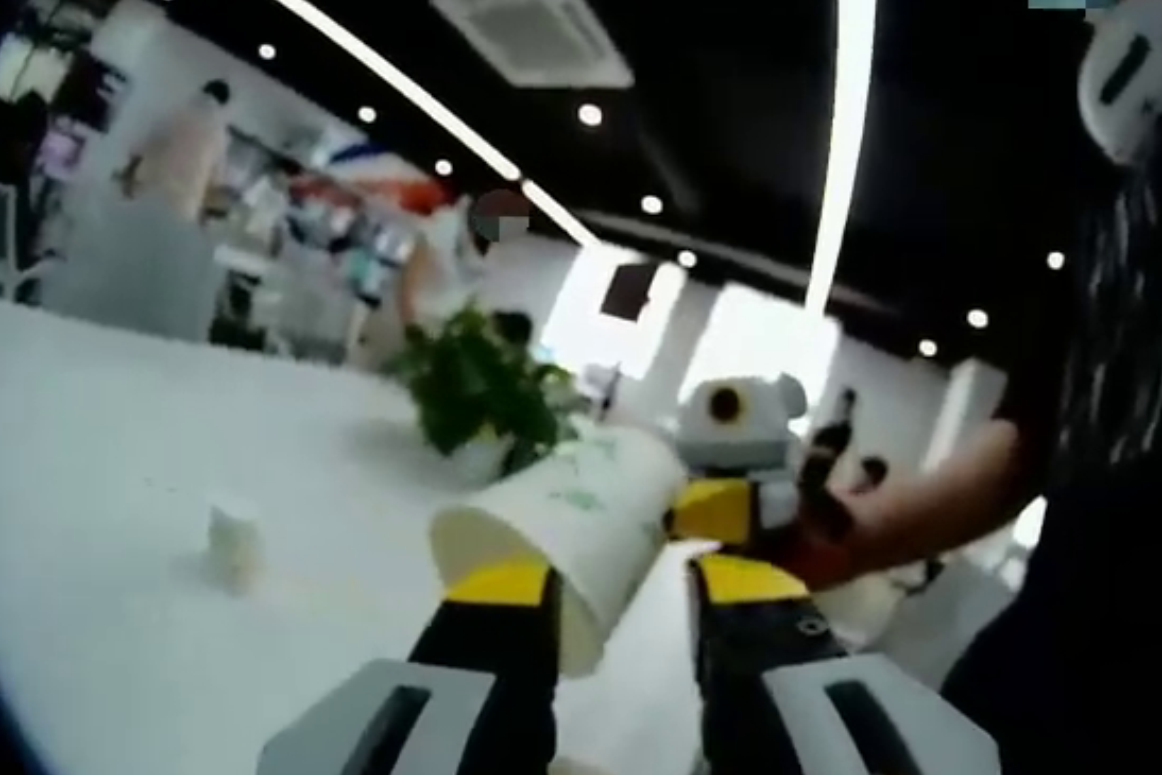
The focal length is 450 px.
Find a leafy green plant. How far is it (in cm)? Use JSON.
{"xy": [474, 385], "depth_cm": 71.9}
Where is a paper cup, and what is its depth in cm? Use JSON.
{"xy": [583, 508], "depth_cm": 13.2}
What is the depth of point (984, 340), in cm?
398.9
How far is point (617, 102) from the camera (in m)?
3.104
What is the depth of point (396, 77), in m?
2.804
